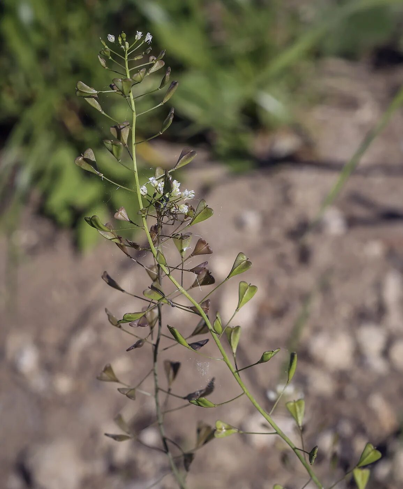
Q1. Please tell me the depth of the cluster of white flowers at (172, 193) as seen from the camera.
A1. The depth is 193 millimeters.

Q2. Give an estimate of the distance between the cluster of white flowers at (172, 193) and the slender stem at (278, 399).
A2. Around 66 millimeters, point to point.

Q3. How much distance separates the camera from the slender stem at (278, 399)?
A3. About 213 millimeters.

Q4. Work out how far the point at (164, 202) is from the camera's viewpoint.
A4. It's 193 millimeters away.

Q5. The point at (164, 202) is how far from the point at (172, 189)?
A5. 4 millimeters or so.

